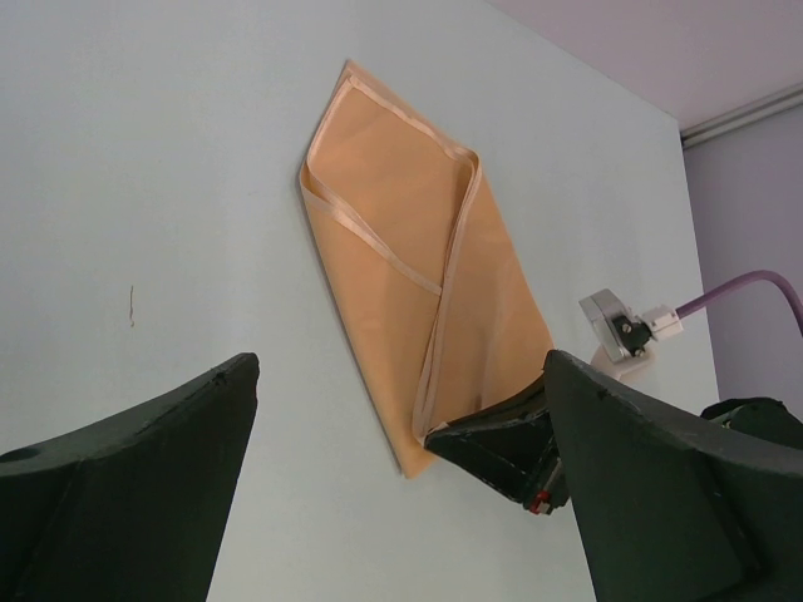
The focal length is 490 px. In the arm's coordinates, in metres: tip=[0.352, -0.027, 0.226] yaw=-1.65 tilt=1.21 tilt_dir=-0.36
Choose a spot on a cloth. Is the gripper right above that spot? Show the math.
Cloth: at (447, 331)
Spot straight below the gripper: (210, 395)
Gap right in the picture: about 0.204 m
Gap up in the picture: about 0.063 m
Picture right, in the arm's axes = (cos(yaw), sin(yaw)) = (cos(-1.65), sin(-1.65)) = (-0.079, -0.997)
Picture up, in the arm's axes = (-sin(yaw), cos(yaw)) = (0.997, -0.079)
Move = gap right * picture right + gap up * picture up = 0.204 * (-0.079, -0.997) + 0.063 * (0.997, -0.079) = (0.047, -0.208) m
New position = tip + move = (0.352, -0.027) + (0.047, -0.208) = (0.399, -0.235) m
Distance to move = sqrt(0.047^2 + (-0.208)^2) = 0.213 m
Lined up (within 0.02 m)? 0.213 >= 0.02, so no
